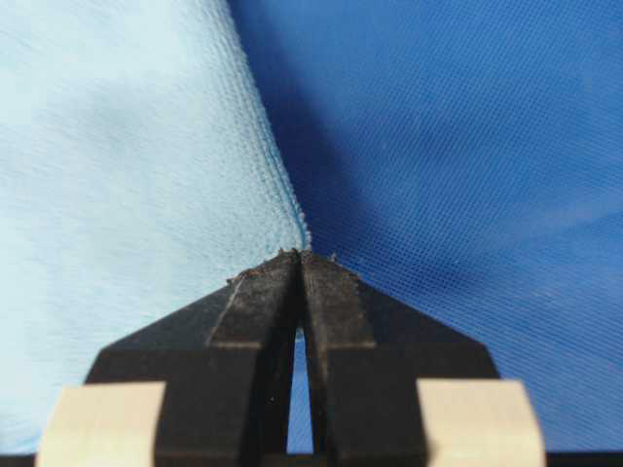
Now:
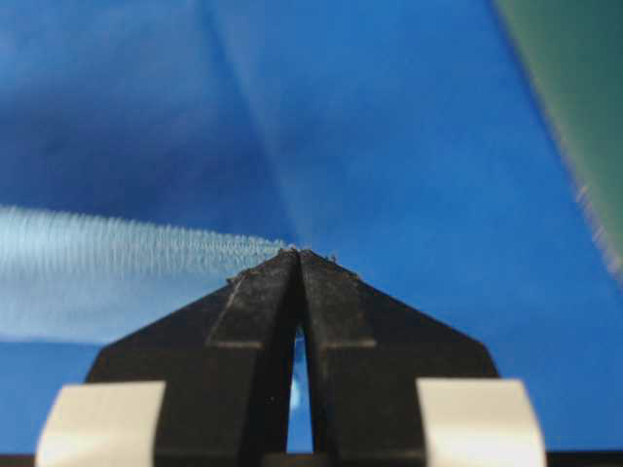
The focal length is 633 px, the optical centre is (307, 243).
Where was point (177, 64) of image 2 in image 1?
out of view
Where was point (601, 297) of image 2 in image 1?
out of view
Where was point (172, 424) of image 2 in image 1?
on the gripper
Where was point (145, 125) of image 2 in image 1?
out of view
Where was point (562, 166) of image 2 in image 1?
out of view
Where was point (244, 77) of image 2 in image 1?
out of view
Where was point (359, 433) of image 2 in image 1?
on the gripper
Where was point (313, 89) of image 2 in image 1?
out of view
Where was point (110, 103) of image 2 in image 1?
out of view
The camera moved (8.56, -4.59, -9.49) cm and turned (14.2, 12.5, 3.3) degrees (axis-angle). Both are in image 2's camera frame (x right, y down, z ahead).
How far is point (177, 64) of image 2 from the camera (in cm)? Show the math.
In image 1: out of view, so can't triangulate
Depth by eye ≈ 33.3 cm
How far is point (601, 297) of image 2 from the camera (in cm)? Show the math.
In image 1: out of view, so can't triangulate
Depth by eye ≈ 33.0 cm
